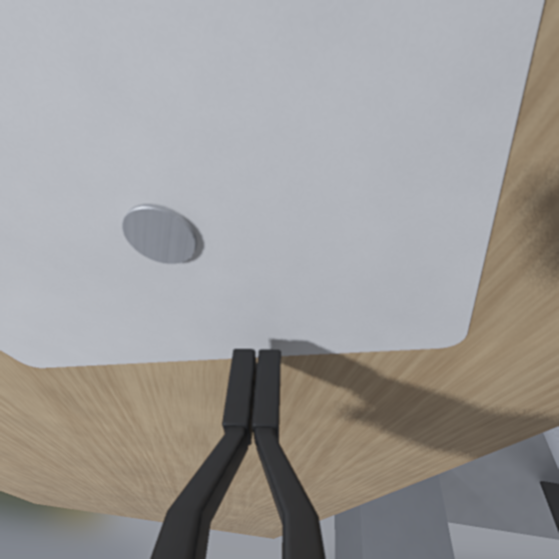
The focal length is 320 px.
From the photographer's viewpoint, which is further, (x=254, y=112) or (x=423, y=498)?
(x=423, y=498)

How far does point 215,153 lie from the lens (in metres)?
0.076

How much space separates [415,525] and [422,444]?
224.2 cm

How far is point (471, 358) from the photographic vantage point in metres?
0.131

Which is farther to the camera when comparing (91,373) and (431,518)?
(431,518)

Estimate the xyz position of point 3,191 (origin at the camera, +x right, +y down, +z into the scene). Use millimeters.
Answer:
(-78, -25, 91)

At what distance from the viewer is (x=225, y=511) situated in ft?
1.807

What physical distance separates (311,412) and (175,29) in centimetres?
18.4

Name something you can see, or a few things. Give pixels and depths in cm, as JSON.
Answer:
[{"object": "coin", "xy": [159, 234], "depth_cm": 9.5}]

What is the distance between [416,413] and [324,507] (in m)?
0.332

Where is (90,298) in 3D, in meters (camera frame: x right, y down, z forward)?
(-0.074, 0.008, 0.126)

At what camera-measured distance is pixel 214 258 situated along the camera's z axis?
10.2 centimetres

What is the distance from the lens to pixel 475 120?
0.215 feet

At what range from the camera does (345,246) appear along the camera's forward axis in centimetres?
9.3

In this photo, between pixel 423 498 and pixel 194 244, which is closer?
pixel 194 244

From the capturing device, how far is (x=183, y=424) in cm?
23.1

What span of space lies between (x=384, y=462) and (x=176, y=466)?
21.2 centimetres

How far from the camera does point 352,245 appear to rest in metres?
0.093
